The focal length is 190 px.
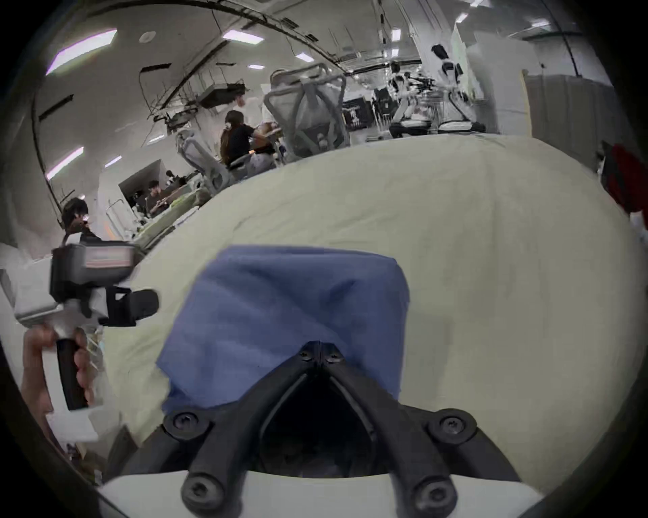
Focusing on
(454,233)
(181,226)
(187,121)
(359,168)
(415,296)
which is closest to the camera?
(415,296)

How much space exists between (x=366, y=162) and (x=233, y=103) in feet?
26.473

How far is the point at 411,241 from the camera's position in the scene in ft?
0.656

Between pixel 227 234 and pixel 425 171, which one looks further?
pixel 227 234

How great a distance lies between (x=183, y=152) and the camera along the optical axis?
1193 millimetres

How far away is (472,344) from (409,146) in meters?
0.680

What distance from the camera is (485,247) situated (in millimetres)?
156

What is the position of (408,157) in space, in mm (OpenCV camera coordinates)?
(236, -283, 454)

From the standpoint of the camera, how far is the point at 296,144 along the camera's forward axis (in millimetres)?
1146

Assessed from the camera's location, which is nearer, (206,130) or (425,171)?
(425,171)

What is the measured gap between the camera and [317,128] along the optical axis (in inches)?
41.52

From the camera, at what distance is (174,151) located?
4.822 metres

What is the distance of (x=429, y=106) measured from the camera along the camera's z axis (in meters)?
2.366

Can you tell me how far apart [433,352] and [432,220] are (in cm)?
16.9

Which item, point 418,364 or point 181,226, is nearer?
point 418,364

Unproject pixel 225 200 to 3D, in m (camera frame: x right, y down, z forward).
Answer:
(-0.475, -0.282, 0.823)

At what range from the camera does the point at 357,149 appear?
2.441 ft

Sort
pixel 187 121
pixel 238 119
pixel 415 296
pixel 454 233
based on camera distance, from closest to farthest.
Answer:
pixel 415 296
pixel 454 233
pixel 238 119
pixel 187 121

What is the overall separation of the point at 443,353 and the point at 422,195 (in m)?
0.248

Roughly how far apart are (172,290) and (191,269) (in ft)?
0.197

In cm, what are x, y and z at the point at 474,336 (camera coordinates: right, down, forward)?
(10.5, 5.4, 10.1)

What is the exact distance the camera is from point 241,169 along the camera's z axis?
1.515 metres

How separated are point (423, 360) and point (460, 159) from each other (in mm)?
491
